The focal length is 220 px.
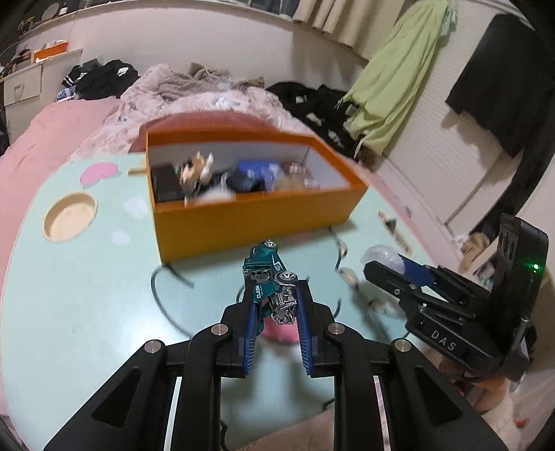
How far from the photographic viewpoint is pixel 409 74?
702 millimetres

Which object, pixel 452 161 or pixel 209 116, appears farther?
pixel 452 161

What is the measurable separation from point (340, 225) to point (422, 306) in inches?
7.27

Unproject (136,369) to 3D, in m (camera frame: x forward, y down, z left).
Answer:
(0.049, 0.046, 0.046)

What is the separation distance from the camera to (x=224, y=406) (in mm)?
110

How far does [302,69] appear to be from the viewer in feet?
3.62

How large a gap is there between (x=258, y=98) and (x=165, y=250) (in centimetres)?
101.3

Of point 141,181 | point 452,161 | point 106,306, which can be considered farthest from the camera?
point 452,161

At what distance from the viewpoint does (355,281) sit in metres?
0.23

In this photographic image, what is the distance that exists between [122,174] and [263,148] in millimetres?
194

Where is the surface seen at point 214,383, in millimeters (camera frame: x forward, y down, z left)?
(50, 46, 18)

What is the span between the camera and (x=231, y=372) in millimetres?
61

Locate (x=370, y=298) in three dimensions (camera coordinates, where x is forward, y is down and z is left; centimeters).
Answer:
(22.5, 8.2, -10.7)

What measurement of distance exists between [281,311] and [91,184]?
0.28 meters

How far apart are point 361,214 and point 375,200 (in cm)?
7.9

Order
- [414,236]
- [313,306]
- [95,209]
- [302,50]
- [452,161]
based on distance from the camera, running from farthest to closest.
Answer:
[302,50]
[452,161]
[414,236]
[95,209]
[313,306]

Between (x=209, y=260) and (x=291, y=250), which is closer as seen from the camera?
(x=209, y=260)

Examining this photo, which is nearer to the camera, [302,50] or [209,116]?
[209,116]

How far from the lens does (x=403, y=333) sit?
202mm

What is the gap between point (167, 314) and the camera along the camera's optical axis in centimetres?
14.5

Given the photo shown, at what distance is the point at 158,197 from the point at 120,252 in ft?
0.21

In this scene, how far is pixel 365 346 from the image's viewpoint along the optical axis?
6.3cm

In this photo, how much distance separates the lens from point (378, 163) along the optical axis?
3.576 ft
